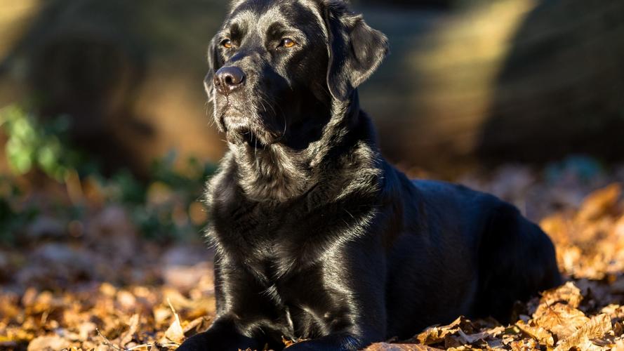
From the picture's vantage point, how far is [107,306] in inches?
207

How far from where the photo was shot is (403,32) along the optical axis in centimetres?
1011

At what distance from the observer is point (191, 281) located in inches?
253

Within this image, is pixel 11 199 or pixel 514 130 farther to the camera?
pixel 514 130

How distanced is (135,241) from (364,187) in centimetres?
476

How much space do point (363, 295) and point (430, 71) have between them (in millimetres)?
6334

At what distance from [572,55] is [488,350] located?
22.8ft

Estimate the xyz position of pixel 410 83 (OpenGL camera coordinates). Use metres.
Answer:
(1.26, 1.19, -9.71)

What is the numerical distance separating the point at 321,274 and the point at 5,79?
7.44 m

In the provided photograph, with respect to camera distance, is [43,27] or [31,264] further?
[43,27]

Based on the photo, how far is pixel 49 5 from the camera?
32.2ft

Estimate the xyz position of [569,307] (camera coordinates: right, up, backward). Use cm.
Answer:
(140, -72, -411)

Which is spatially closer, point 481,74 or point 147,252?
point 147,252

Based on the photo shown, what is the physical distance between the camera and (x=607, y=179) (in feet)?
30.5

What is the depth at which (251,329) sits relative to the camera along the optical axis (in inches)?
155

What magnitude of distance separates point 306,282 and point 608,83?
24.1 feet

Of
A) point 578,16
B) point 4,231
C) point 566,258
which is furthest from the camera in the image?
point 578,16

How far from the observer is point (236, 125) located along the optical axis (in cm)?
403

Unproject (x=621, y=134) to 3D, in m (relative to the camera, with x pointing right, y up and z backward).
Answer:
(4.19, 0.56, -10.23)

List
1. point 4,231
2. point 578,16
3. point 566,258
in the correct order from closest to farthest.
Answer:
point 566,258
point 4,231
point 578,16

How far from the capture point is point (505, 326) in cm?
460

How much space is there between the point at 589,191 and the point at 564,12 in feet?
7.90

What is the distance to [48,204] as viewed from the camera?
9078mm
